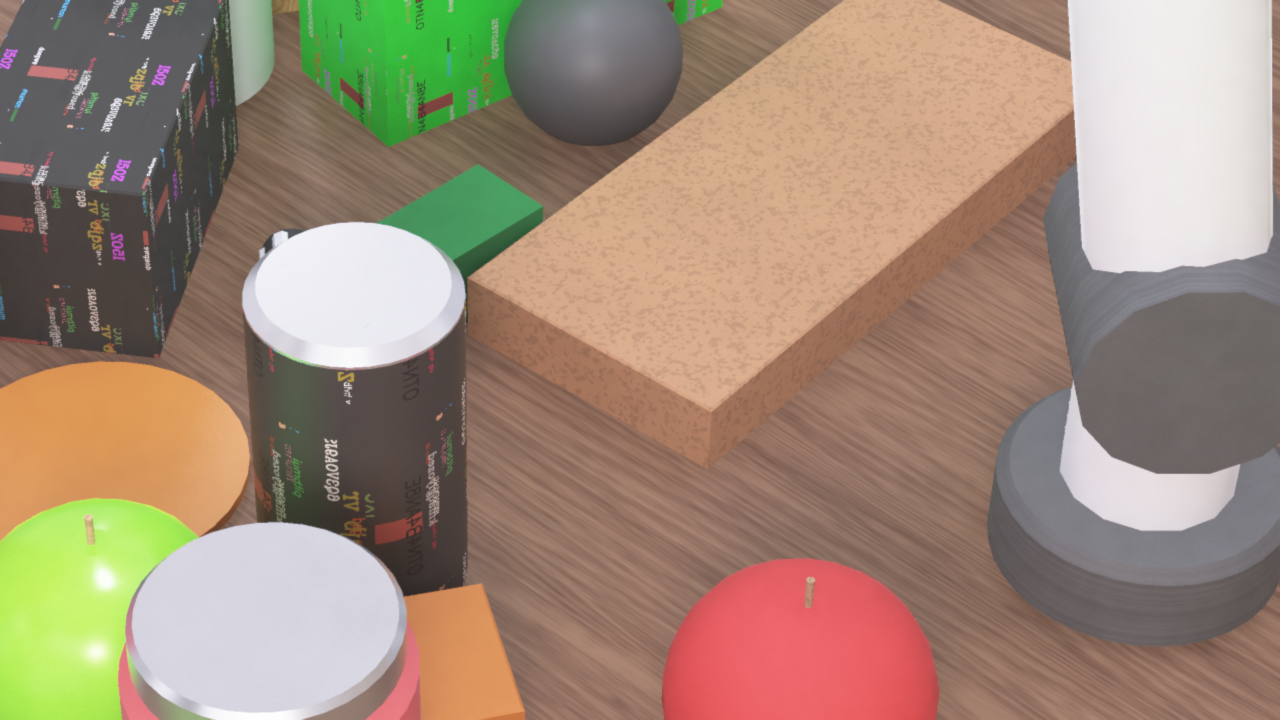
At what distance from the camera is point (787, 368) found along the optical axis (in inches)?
42.74

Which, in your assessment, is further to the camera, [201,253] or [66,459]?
[201,253]

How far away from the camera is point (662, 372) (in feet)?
3.50

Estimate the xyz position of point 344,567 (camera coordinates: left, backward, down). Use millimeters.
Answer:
(81, -877, 57)

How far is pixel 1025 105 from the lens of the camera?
1.19m

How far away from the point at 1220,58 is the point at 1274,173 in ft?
1.07

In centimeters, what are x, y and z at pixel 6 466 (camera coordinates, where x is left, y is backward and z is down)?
(20.9, -105.7, 3.5)

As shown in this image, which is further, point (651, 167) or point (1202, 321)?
point (651, 167)

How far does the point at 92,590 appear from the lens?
3.020 ft

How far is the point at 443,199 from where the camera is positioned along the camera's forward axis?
112.5 cm

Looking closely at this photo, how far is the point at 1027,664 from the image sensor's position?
3.309 ft

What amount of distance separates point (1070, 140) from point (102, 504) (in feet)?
1.38

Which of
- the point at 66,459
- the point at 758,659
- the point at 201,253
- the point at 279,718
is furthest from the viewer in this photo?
the point at 201,253

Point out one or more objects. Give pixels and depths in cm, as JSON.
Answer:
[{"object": "box", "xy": [780, 220], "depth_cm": 112.9}]

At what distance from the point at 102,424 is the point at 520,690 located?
0.599 ft

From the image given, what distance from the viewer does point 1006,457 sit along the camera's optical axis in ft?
3.38

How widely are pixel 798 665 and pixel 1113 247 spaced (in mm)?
156

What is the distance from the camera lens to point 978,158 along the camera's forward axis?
1160 mm
